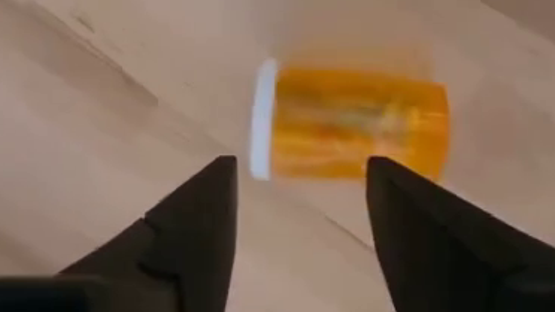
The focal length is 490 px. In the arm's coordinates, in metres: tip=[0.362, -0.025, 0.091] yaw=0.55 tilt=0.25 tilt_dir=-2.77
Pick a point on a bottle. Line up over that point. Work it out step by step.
Bottle: at (351, 124)
Spot straight below the gripper: (336, 89)
Error right in the picture ≈ 0.007 m
Error up in the picture ≈ -0.010 m
Picture right, in the arm's axes = (cos(yaw), sin(yaw)) = (cos(0.55), sin(0.55)) = (0.853, 0.523)
Picture up, in the arm's axes = (-sin(yaw), cos(yaw)) = (-0.523, 0.853)
Move = error right × picture right + error up × picture up = 0.007 × (0.853, 0.523) + (-0.010) × (-0.523, 0.853) = (0.011, -0.005) m
Goal = tip + move = (0.362, -0.025) + (0.011, -0.005) = (0.373, -0.030) m
Length of the move = √(0.011² + (-0.005)²) = 0.012 m
Lined up before moving (within 0.02 m)? 0.012 < 0.02, so yes
